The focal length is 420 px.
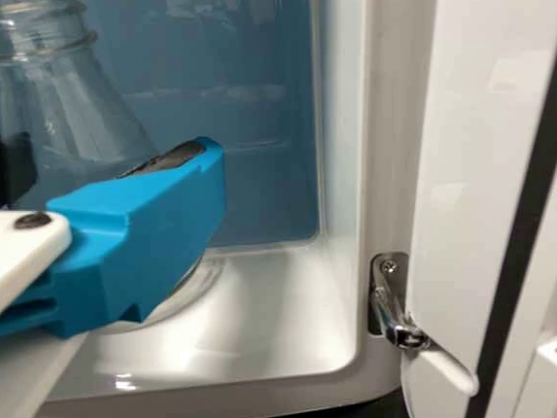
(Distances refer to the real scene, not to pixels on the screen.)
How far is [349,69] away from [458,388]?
0.091 m

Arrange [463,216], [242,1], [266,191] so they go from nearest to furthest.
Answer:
[463,216] < [242,1] < [266,191]

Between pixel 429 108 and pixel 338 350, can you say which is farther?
pixel 338 350

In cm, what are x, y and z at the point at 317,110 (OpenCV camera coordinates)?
(1.6, -4.1, 17.4)

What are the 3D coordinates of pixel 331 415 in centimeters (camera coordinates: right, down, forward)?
(2.1, 8.0, 16.4)

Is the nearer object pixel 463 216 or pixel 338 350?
pixel 463 216

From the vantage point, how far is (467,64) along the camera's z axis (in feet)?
0.279

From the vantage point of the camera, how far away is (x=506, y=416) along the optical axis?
0.099 m

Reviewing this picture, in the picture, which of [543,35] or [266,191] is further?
[266,191]

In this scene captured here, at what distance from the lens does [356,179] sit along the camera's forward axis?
12.1 centimetres

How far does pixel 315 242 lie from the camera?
20.9cm

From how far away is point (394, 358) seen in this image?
15.0cm

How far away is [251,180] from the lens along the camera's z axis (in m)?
0.202

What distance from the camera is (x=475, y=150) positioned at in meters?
0.088

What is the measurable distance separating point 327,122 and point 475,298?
0.087 meters

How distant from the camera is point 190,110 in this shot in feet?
0.610

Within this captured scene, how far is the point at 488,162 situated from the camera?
86 millimetres

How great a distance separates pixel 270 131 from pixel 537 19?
0.129 m

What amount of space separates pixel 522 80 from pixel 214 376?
0.134m

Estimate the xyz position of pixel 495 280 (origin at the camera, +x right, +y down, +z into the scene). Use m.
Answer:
(0.047, 0.016, 0.092)

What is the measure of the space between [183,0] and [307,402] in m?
0.161

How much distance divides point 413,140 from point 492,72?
2.8 centimetres

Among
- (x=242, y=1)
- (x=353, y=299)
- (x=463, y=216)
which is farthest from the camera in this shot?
(x=242, y=1)
